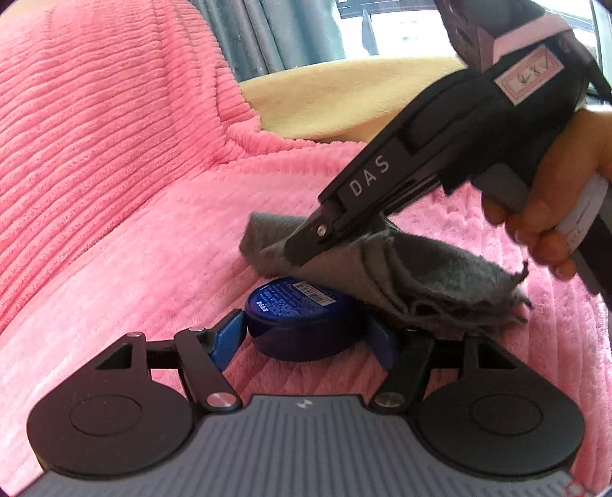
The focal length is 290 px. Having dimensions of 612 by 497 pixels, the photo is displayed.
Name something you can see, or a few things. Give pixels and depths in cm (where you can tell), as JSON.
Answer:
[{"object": "cloth", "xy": [417, 275]}, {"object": "round dark blue container", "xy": [302, 323], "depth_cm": 11.7}, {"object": "ribbed pink blanket", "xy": [114, 172], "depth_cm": 32.9}, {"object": "yellow cushion", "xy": [344, 99], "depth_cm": 40.2}]

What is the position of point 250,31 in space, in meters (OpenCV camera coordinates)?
(-0.114, -0.440, 0.443)

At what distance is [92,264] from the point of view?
27.7 centimetres

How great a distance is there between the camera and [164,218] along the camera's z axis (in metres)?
0.340

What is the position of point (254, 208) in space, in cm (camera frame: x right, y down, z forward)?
(-5.8, -4.6, 30.9)

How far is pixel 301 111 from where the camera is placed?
0.446 metres

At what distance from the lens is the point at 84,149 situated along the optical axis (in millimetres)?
276

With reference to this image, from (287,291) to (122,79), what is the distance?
423mm

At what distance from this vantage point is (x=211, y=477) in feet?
0.123

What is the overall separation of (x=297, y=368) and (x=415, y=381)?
86 millimetres

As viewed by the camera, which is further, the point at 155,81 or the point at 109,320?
the point at 155,81

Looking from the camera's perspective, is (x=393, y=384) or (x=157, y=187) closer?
(x=393, y=384)

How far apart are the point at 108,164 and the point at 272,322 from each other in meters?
0.363

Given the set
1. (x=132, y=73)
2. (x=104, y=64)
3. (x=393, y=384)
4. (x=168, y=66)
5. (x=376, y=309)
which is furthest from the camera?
(x=168, y=66)

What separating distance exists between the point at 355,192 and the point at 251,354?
0.349 feet

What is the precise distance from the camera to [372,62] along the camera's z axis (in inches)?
13.86

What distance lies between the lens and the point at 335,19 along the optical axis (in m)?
0.413

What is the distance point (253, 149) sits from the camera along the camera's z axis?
461mm
